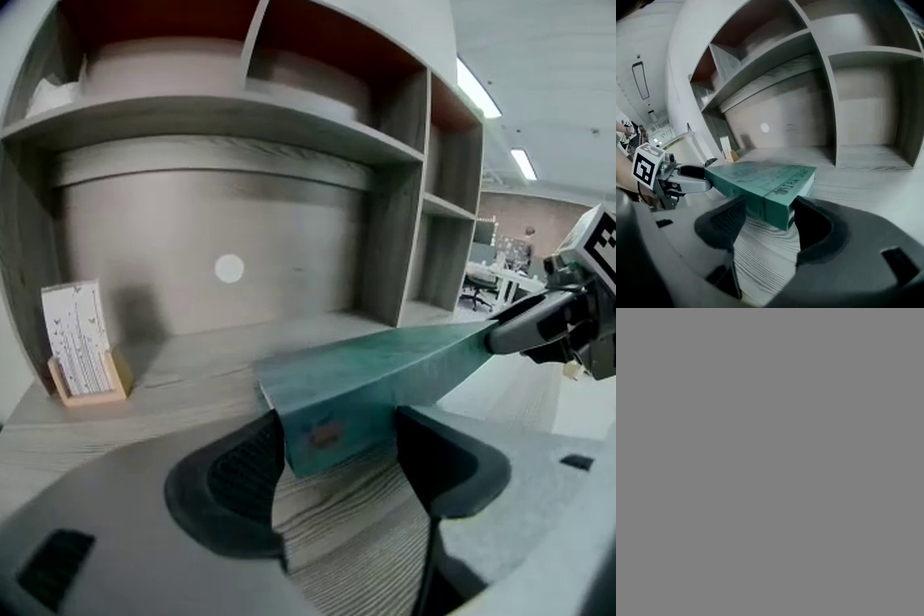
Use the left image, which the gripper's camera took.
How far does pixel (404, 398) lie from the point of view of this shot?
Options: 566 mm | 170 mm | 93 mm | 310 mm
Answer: 93 mm
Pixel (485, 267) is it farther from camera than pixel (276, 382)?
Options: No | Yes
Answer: Yes
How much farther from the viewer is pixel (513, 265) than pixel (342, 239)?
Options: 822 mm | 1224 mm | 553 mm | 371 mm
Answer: 1224 mm
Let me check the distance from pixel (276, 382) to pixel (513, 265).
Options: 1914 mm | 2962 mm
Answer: 2962 mm
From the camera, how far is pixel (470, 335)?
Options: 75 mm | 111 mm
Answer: 111 mm
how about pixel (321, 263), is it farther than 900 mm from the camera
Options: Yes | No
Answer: No
